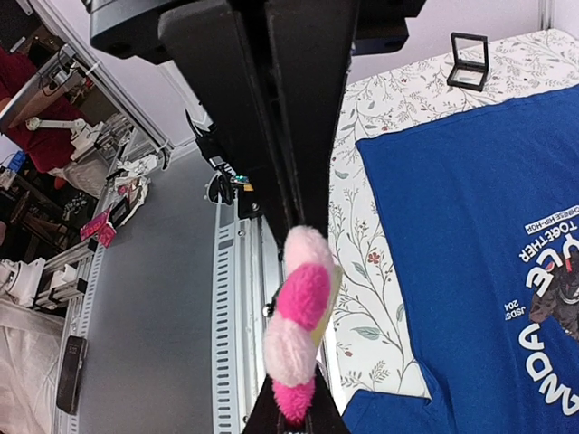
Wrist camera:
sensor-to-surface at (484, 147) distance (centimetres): 38.2
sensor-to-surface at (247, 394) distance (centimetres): 7.1
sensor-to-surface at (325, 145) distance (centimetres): 7.1
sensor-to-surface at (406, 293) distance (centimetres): 32.5
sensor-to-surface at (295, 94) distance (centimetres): 6.4
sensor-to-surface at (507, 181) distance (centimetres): 34.0
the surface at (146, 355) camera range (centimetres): 42.2
